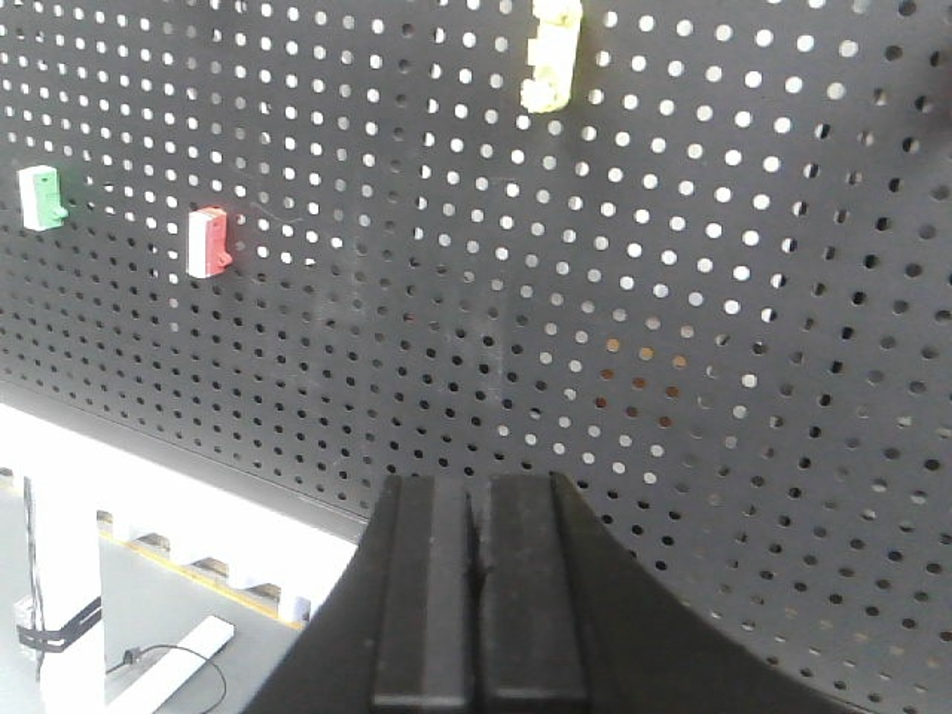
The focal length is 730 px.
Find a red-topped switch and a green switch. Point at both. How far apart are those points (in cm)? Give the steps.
Red-topped switch: pixel (210, 259), depth ≈ 41.8 cm
Green switch: pixel (45, 211), depth ≈ 45.6 cm
Difference across the image ≈ 11.9 cm
Depth difference = 45.6 - 41.8 = 3.8 cm
Distance = √(difference across the image² + depth difference²) = √(11.9² + 3.8²) = 12.5 cm
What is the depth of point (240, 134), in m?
0.402
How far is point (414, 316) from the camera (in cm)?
39.4
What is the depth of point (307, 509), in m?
0.465
